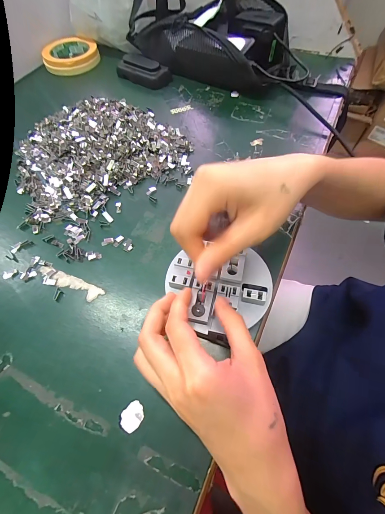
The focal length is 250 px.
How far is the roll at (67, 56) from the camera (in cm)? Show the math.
Endpoints: (41, 56), (100, 56)
True size: about 12.2 cm
Apparent size = 100 - 41 = 59 px
Depth = focal length * true size / apparent size = 250 * 12.2 / 59 = 51.7 cm
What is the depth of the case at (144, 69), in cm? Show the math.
Endpoints: (119, 61), (169, 83)
True size: about 9.9 cm
Apparent size = sqrt((169 - 119)^2 + (83 - 61)^2) = 55 px
Depth = focal length * true size / apparent size = 250 * 9.9 / 55 = 45.0 cm
